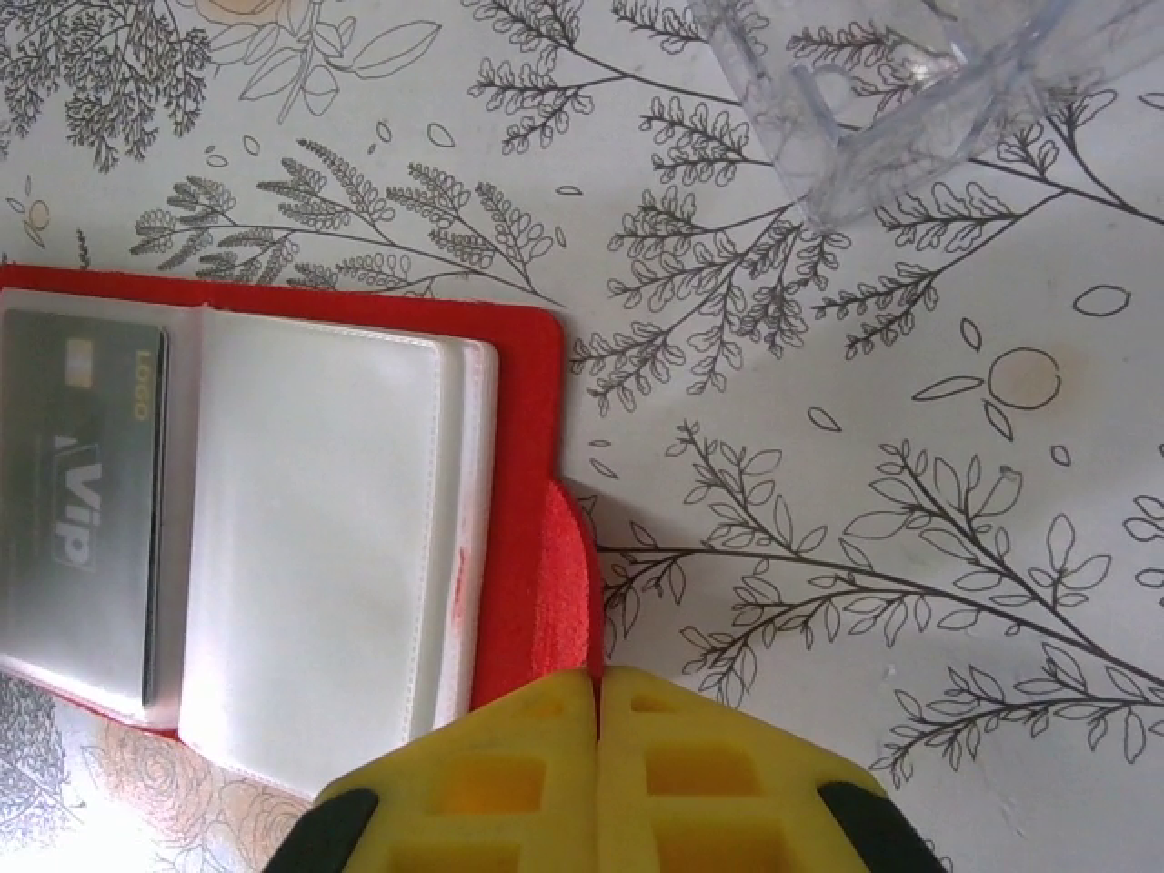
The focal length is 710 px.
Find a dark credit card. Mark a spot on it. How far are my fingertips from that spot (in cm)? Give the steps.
Where the fingertips would meet: at (596, 706), depth ≈ 9.3 cm
Dark credit card: at (82, 381), depth ≈ 15.8 cm
Forward = object depth - fingertip depth = 15.8 - 9.3 = 6.5 cm
Right of the fingertips ≈ -11.5 cm
Down from the fingertips ≈ -4.8 cm
Straight-line distance = √(forward² + right² + down²) = √(6.5² + (-11.5)² + (-4.8)²) = 14.1 cm
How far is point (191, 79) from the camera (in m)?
0.156
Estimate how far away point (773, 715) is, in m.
0.115
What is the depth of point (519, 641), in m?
0.127
